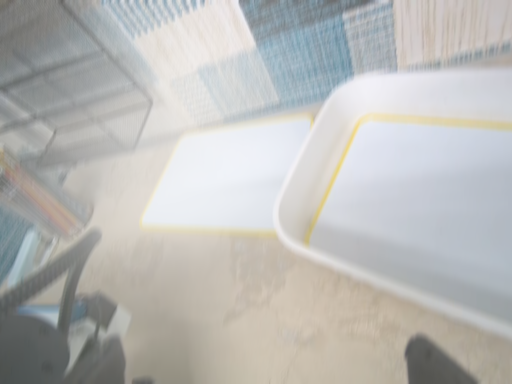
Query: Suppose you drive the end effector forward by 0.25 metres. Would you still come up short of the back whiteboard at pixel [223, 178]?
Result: yes
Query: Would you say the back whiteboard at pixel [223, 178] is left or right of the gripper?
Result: Easy: left.
